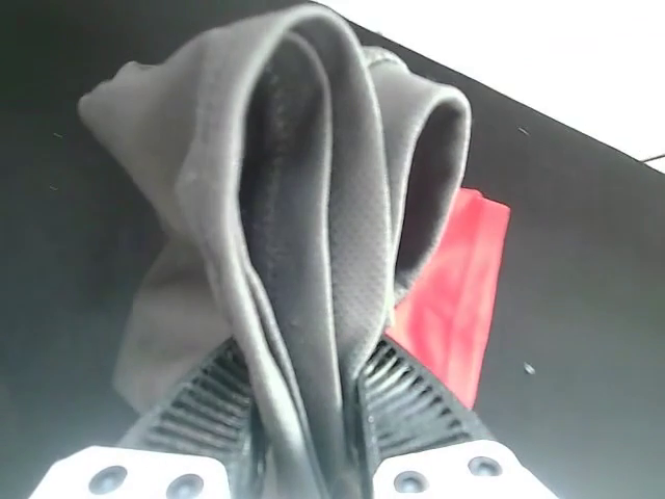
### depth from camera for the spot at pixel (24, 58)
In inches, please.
11.6 inches

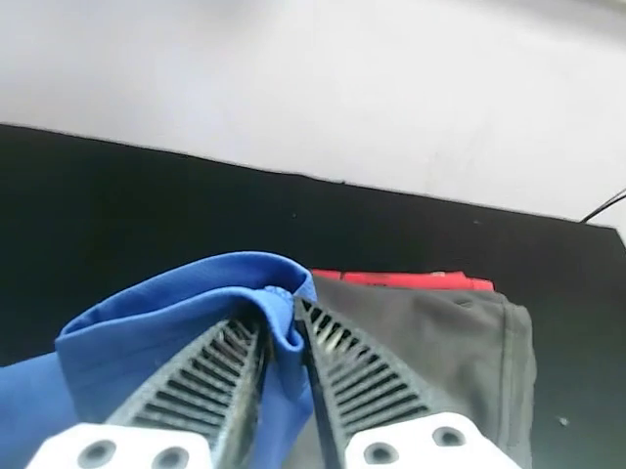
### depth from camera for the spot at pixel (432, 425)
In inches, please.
3.1 inches

